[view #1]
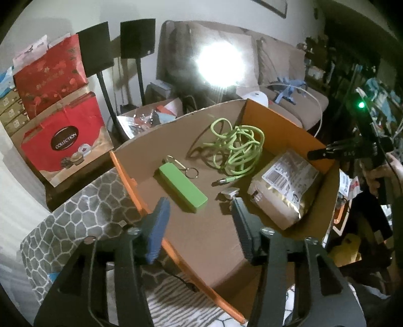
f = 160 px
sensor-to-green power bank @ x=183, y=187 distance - 237 mm
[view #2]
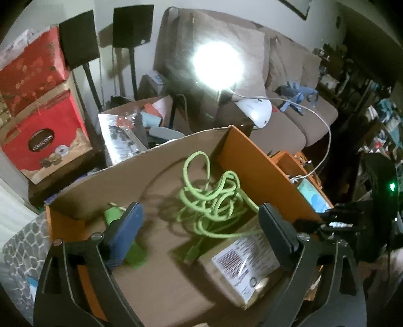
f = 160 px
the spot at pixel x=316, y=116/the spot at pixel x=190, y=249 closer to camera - the spot at pixel x=190, y=249
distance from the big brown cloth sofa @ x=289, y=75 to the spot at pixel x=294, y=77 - 84 mm
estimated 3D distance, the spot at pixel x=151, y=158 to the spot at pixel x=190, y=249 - 143 mm
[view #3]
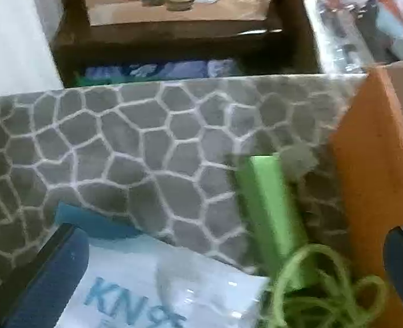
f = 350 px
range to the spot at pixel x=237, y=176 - 270 mm
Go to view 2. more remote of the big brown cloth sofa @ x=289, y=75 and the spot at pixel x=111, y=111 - the big brown cloth sofa @ x=289, y=75
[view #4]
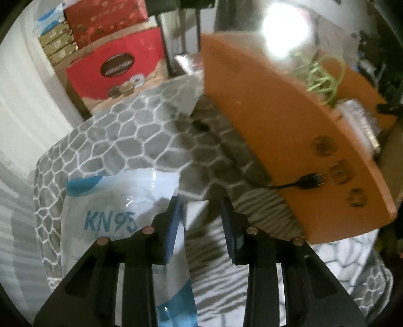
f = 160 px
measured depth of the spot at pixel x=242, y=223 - 86 mm
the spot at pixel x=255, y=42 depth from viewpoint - 173 mm
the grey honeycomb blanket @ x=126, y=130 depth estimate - 188 mm
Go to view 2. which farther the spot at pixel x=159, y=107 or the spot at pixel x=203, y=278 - the spot at pixel x=159, y=107
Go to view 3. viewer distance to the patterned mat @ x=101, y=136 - 281 mm
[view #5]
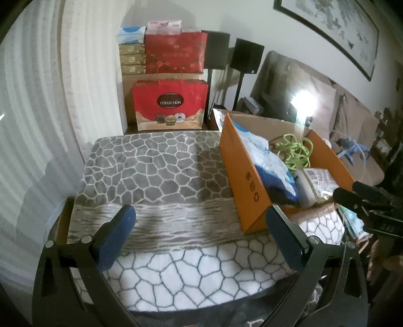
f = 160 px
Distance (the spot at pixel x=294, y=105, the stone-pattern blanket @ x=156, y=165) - 729 mm
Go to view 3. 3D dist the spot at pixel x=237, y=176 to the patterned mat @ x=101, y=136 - 115 mm
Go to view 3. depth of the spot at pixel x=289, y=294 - 226 mm
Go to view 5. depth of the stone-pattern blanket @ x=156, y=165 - 332 mm
